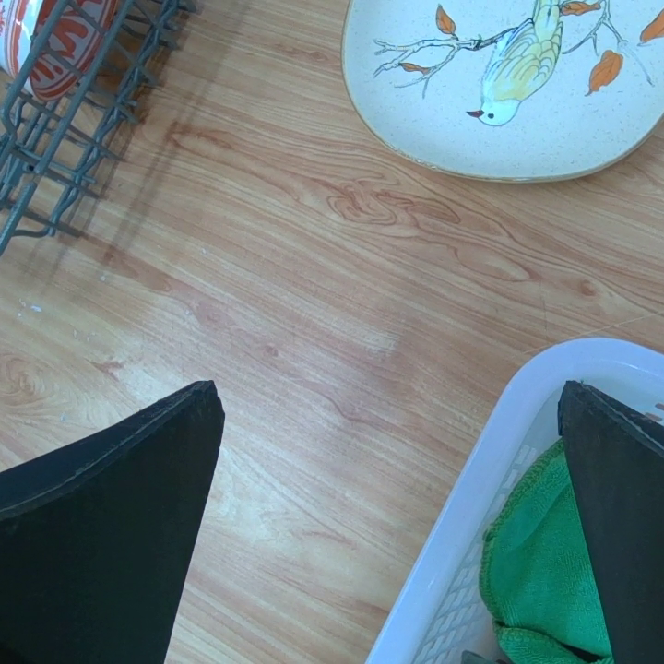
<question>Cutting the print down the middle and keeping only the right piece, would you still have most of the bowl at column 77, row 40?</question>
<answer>no</answer>
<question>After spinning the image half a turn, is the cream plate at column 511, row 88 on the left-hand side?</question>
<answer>yes</answer>
